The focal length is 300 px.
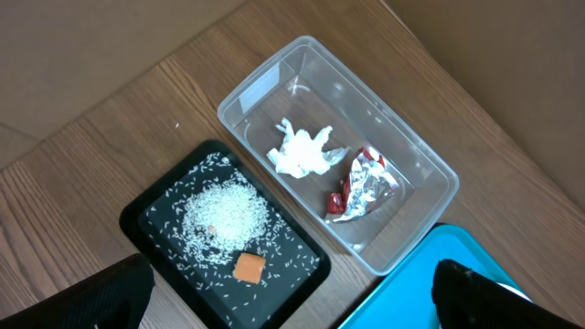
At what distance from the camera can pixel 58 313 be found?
59 mm

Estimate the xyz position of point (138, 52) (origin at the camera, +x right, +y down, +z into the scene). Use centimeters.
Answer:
(-23.6, -17.2, 45.0)

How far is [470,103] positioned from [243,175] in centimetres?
44.1

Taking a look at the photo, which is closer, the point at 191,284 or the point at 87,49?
the point at 87,49

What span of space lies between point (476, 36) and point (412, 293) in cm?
43.0

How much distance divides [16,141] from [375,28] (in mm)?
615

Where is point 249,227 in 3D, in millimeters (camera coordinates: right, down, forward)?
(-68, 96, 464)

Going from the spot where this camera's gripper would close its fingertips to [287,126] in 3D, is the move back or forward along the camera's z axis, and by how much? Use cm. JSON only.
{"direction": "forward", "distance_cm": 36.4}

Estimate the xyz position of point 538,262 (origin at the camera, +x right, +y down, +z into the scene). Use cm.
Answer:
(42.5, 16.9, 50.9)

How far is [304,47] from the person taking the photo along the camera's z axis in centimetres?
43.9

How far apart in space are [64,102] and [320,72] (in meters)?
0.382

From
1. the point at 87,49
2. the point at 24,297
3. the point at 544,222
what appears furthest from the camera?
the point at 544,222

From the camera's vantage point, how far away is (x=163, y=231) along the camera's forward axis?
0.449 metres

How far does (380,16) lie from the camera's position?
1.878 feet

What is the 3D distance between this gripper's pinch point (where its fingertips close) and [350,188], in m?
0.348

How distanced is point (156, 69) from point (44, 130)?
189 millimetres

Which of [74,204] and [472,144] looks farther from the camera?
[472,144]

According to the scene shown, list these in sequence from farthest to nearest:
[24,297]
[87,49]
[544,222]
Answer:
[544,222], [24,297], [87,49]

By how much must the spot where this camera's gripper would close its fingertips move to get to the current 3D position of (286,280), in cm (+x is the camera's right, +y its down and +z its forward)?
(-1.0, 14.3, 36.0)

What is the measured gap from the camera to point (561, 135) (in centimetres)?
47.7

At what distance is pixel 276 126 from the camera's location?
493 mm

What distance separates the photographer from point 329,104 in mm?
522

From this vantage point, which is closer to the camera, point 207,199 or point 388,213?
point 207,199

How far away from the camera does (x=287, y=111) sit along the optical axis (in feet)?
1.681

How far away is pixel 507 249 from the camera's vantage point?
508mm

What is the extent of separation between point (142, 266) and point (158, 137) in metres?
0.432

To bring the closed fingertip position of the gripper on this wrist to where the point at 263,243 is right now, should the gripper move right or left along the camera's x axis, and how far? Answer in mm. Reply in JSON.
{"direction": "left", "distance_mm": 45}
